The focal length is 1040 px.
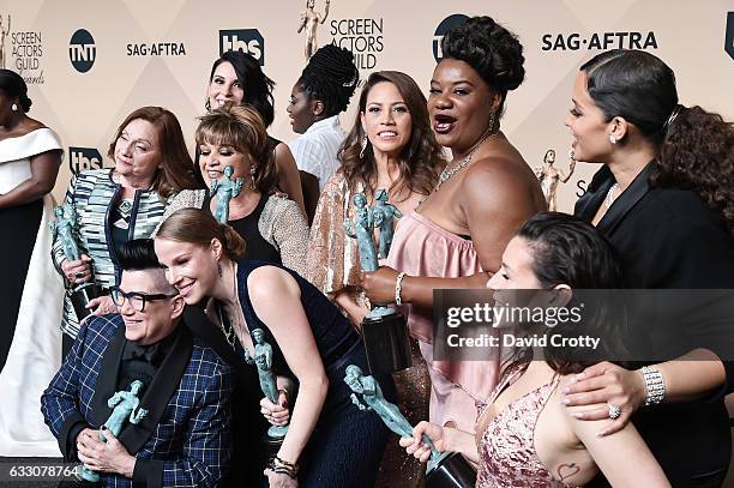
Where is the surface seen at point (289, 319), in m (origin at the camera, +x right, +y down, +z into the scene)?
(-0.17, 0.16, 2.27)

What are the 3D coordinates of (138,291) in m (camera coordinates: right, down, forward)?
(-0.55, 0.11, 2.50)

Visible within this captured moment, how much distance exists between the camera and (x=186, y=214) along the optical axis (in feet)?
7.95

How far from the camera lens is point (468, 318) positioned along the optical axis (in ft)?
6.65

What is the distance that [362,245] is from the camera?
2127 millimetres

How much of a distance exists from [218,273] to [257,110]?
96 cm

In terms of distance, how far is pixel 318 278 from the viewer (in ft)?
9.36

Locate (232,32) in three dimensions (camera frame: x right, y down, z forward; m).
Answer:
(-0.68, -1.06, 5.25)

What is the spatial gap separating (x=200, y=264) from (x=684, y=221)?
1153 mm

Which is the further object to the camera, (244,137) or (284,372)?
(244,137)

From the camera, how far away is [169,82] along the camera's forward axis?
5.49 metres

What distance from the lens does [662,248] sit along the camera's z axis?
5.30 ft

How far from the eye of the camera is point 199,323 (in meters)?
2.60

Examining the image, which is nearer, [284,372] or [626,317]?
[626,317]

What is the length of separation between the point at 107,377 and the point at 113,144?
1040 millimetres

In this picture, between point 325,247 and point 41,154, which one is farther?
point 41,154

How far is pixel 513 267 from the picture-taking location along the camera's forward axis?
1.59m

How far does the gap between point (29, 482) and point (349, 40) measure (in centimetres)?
238

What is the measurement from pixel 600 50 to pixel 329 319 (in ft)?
6.94

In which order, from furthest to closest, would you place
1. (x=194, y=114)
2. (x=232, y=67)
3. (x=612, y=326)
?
(x=194, y=114)
(x=232, y=67)
(x=612, y=326)

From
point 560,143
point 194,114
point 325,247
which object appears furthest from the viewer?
point 194,114

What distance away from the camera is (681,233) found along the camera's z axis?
1.61m

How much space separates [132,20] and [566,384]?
4.63 meters
